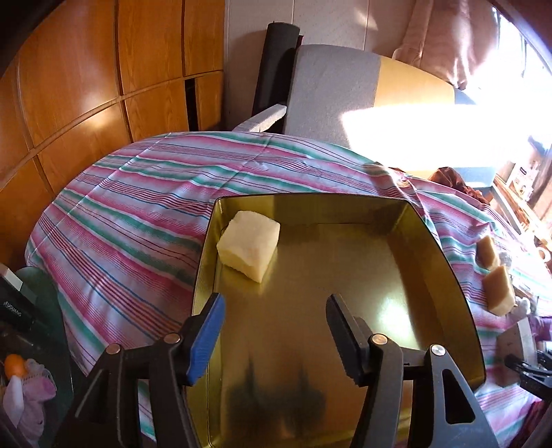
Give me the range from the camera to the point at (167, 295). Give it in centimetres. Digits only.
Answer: 21.4
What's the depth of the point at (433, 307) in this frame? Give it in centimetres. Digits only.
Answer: 21.0
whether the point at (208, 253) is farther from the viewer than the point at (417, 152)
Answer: no
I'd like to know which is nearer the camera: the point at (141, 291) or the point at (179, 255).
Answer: point at (141, 291)
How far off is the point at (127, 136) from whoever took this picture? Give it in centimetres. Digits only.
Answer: 60.4
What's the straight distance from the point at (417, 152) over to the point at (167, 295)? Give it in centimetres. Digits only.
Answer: 105.1
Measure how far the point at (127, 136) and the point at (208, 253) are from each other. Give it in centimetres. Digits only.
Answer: 76.6
